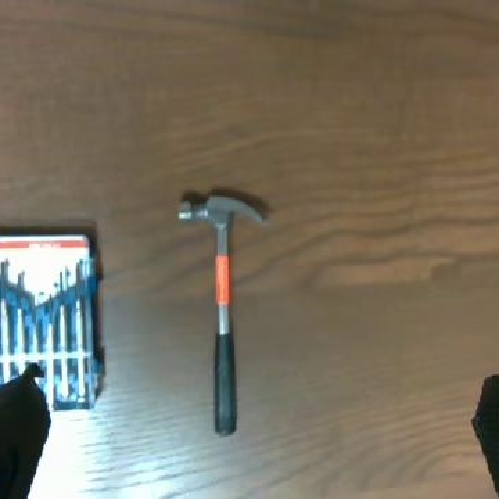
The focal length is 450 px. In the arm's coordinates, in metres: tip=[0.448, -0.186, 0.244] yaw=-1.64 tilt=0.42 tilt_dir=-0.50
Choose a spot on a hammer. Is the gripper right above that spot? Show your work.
Hammer: pixel (221, 207)
Spot straight below the gripper: (200, 276)
Error right in the image ≈ 0.014 m
Error up in the image ≈ 0.052 m
Image right, in the arm's axes = (cos(yaw), sin(yaw)) = (cos(-1.64), sin(-1.64)) = (-0.069, -0.998)
Image up, in the arm's axes = (-sin(yaw), cos(yaw)) = (0.998, -0.069)
Move = error right × image right + error up × image up = 0.014 × (-0.069, -0.998) + 0.052 × (0.998, -0.069) = (0.051, -0.018) m
Target = tip + move = (0.448, -0.186) + (0.051, -0.018) = (0.499, -0.204) m
Distance to move = √(0.051² + (-0.018)²) = 0.054 m
Lined up (within 0.02 m)? 0.054 ≥ 0.02, so no
